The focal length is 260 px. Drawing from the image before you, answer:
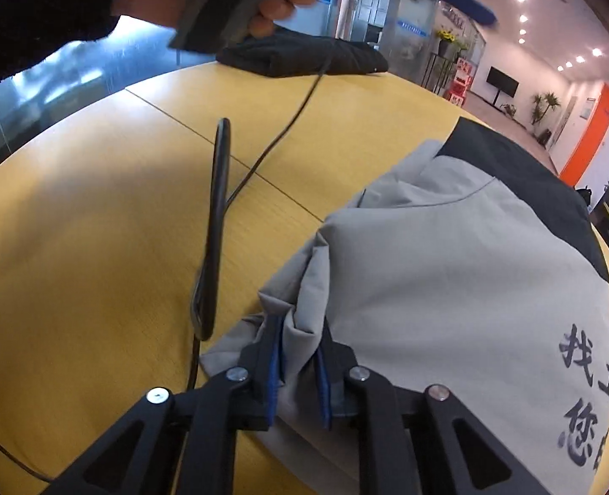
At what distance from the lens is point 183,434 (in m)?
0.055

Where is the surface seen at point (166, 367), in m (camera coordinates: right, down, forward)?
(-0.082, 0.071, 0.127)

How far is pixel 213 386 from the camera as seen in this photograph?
0.063m

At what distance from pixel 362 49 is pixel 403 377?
800mm

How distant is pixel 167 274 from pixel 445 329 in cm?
18.1

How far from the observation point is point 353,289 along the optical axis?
0.129 metres

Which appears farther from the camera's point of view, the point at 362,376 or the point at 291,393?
the point at 291,393

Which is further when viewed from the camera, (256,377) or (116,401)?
(116,401)

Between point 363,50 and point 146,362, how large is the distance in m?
0.833

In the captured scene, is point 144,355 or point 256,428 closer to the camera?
point 256,428

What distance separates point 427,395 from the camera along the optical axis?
61mm

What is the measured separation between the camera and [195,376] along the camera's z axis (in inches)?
4.94

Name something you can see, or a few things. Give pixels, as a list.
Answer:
- grey-and-black jacket (452,273)
- yellow table (93,243)

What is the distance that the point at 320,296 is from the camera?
104 mm

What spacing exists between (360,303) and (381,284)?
0.016m

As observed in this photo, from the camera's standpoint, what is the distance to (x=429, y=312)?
123mm

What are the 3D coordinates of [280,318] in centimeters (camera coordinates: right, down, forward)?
(-1.0, 2.8, 10.1)

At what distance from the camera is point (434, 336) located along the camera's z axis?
11.4 cm
